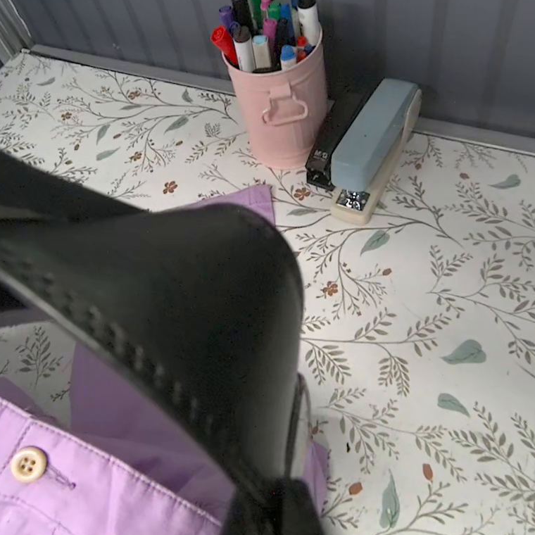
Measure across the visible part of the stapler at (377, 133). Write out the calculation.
Real span ≈ 14.3 cm
Opposite edges: (336, 217), (403, 81)
Span in pixels = √((403 − 336)² + (217 − 81)²) = 152 px
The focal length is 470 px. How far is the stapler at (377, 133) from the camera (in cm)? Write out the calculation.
Distance from the camera = focal length × real span ÷ span in pixels = 470 × 14.3 ÷ 152 = 44.2 cm
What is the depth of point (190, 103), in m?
0.585
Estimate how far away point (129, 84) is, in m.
0.630
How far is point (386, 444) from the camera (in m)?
0.337
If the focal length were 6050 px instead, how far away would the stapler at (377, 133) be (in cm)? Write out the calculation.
Distance from the camera = focal length × real span ÷ span in pixels = 6050 × 14.3 ÷ 152 = 569.2 cm
